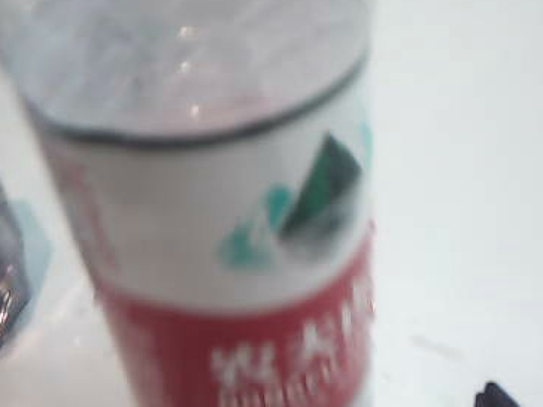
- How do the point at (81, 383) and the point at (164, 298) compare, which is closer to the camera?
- the point at (164, 298)
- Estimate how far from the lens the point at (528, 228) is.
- 24.0 cm
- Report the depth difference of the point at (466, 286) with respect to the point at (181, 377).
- 9.4 cm
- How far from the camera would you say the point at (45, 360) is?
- 22.0 cm
